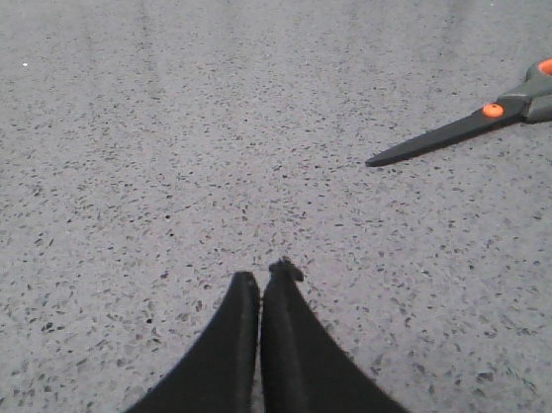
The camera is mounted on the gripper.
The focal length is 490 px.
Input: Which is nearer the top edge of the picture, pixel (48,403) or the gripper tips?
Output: The gripper tips are nearer the top of the picture than pixel (48,403).
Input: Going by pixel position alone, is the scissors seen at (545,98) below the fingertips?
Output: No.
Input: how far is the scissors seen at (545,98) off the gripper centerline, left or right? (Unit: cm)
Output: Something like 15.3 centimetres right.
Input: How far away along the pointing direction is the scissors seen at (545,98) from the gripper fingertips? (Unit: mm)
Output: Estimated 158 millimetres.
